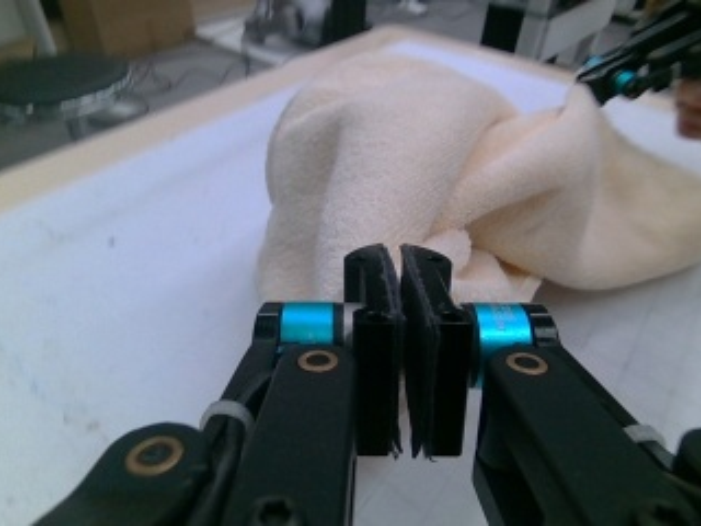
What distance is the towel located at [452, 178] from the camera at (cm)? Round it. Roughly 21 cm.
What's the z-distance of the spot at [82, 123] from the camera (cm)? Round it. Roughly 116 cm from the viewpoint.
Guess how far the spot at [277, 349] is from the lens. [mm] 85 mm or so.
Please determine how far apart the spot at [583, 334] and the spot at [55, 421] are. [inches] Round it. ~12 in
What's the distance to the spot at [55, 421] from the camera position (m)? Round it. Looks like 0.23 m.
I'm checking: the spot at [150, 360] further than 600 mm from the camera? no
